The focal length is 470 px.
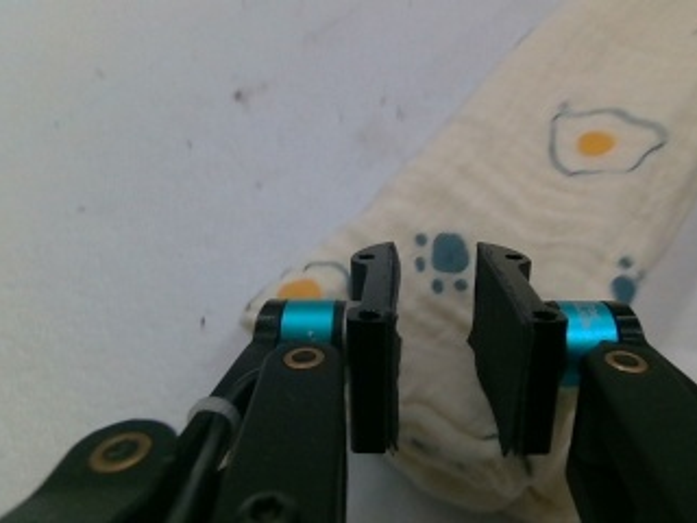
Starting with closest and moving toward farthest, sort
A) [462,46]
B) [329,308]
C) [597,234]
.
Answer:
[329,308]
[597,234]
[462,46]

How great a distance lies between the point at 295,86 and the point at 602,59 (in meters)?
0.112

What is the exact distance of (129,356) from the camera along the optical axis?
5.04 inches

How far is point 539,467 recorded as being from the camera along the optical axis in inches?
3.15

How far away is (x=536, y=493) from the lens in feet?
0.267

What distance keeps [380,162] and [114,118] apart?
0.319 ft

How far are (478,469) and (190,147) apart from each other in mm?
136

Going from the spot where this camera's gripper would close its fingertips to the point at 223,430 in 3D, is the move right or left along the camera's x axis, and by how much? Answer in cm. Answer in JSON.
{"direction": "left", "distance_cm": 3.6}

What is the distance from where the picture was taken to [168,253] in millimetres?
144

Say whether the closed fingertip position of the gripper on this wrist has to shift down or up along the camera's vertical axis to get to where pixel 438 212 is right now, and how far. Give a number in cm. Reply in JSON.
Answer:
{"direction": "up", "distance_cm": 2.1}

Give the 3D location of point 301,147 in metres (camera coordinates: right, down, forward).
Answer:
(-0.015, -0.039, 0.162)

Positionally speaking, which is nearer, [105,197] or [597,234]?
[597,234]

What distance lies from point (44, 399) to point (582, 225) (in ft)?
0.467

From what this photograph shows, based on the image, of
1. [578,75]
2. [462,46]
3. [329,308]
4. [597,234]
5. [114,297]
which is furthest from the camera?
[462,46]

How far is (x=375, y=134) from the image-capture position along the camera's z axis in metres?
0.162

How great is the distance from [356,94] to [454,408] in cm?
12.3

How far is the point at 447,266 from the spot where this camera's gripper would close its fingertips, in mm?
7

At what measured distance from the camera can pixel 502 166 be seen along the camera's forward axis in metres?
0.135

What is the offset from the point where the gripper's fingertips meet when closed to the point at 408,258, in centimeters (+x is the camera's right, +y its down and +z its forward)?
(-0.5, -0.8, 0.5)

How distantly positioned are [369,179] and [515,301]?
8.5 centimetres

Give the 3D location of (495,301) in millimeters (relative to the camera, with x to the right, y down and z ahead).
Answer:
(27, 7, 84)

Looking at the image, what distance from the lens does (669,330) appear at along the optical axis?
11.8 centimetres

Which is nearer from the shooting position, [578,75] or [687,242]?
[687,242]

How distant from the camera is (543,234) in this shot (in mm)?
116

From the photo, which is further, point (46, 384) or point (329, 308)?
point (46, 384)

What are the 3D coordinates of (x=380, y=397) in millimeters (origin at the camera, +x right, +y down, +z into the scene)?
(5, 22, 76)

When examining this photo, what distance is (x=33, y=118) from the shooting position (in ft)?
0.585
